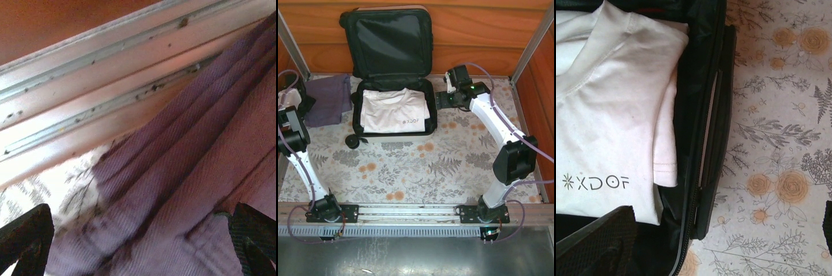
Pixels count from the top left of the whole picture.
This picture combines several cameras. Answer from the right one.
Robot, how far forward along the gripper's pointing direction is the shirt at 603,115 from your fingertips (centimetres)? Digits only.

12.6

